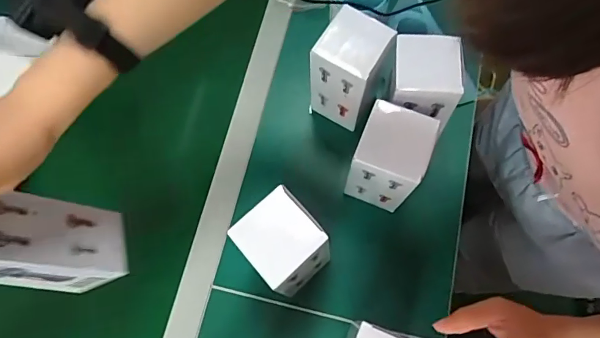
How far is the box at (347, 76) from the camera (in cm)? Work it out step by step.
Edges: (370, 16), (320, 115)
Real span ≈ 13.9 cm
Span in pixels = √((370 - 320)² + (115 - 16)²) = 111 px
Focal length ≈ 440 px
Distance from the camera = focal length · real span / span in pixels = 440 · 13.9 / 111 = 55.1 cm
